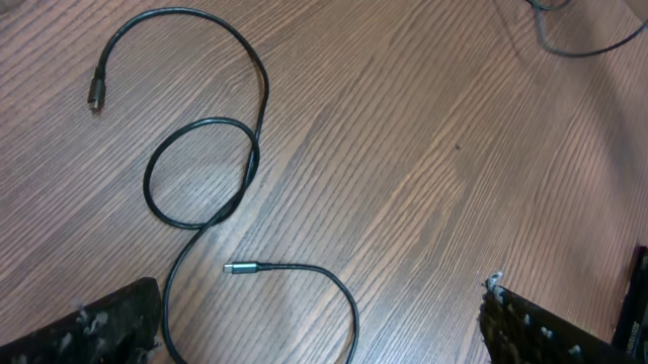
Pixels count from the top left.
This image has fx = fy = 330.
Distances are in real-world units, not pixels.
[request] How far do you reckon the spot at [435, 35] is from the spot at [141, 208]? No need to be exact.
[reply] ~406 millimetres
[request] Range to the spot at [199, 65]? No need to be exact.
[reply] ~326 millimetres
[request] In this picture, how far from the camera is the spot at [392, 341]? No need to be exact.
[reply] ~337 millimetres
